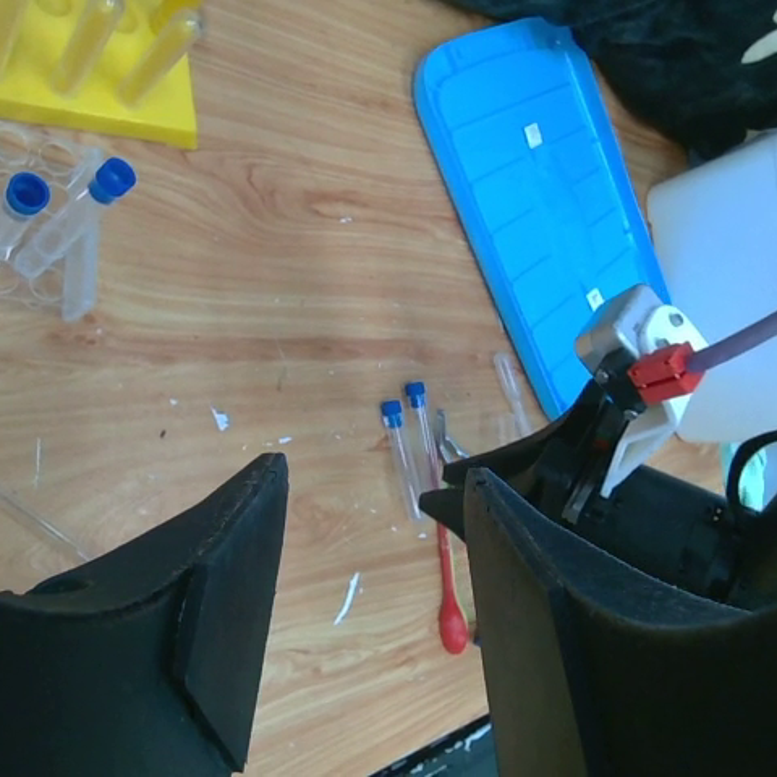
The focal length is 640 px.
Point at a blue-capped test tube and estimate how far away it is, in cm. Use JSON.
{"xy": [392, 416], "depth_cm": 41.4}
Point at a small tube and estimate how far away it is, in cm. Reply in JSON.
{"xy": [26, 198], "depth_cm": 22.0}
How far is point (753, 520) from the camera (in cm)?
24.3
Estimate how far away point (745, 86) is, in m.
0.591
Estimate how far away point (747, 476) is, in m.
0.765
